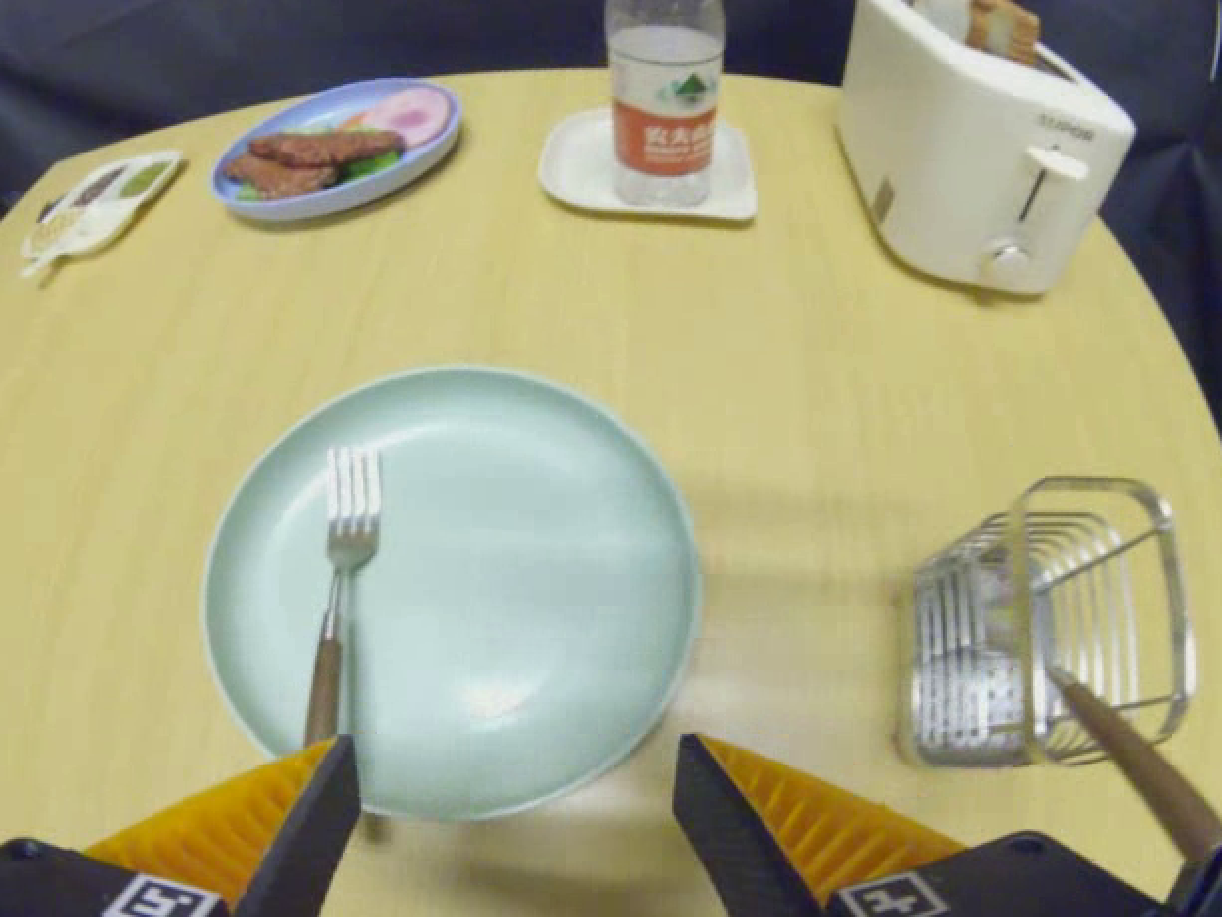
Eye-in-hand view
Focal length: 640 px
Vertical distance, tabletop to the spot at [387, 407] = 19 mm
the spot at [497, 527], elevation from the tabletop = 0 mm
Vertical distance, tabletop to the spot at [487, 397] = 19 mm
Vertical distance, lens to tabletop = 265 mm
